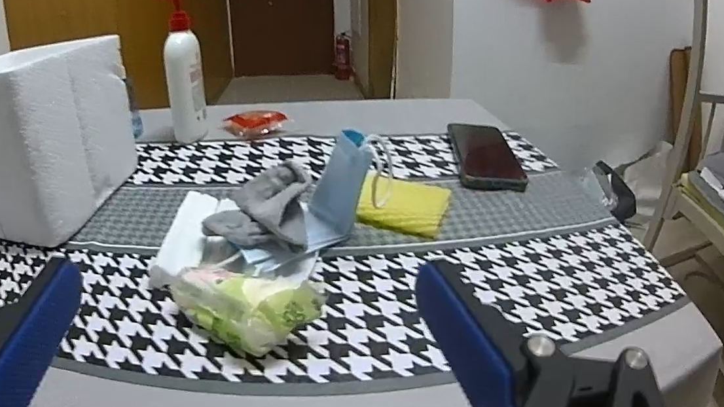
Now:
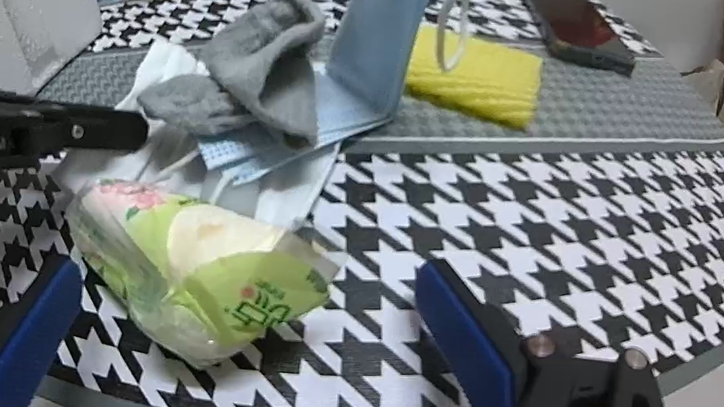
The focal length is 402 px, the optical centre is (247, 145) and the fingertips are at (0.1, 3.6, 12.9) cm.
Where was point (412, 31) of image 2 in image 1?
[359, 187]
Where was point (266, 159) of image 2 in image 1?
[278, 259]
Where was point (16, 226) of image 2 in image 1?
[112, 298]
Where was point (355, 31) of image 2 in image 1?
[328, 188]
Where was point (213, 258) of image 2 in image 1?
[271, 293]
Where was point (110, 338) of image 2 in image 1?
[199, 353]
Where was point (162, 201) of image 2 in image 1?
[233, 276]
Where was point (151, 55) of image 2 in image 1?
[191, 194]
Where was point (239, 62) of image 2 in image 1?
[262, 204]
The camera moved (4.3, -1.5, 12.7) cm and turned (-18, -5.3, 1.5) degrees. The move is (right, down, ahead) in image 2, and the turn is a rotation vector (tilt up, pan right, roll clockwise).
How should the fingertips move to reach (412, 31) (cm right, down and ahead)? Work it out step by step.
In image 1: (359, 187)
Lens distortion: too large to triangulate
Depth ≈ 15.1 cm
Right of the camera ≈ 6.8 cm
Down from the camera ≈ -4.7 cm
From the fingertips = (right, down, depth) - fingertips = (6.8, -4.7, 15.1) - (0.1, 3.6, 12.9) = (6.7, -8.3, 2.2) cm
Between the fingers? no
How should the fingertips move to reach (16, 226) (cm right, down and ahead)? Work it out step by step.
In image 1: (112, 298)
Lens distortion: too large to triangulate
Depth ≈ 17.0 cm
Right of the camera ≈ -11.3 cm
Down from the camera ≈ 4.0 cm
From the fingertips = (right, down, depth) - fingertips = (-11.3, 4.0, 17.0) - (0.1, 3.6, 12.9) = (-11.4, 0.4, 4.1) cm
Between the fingers? no
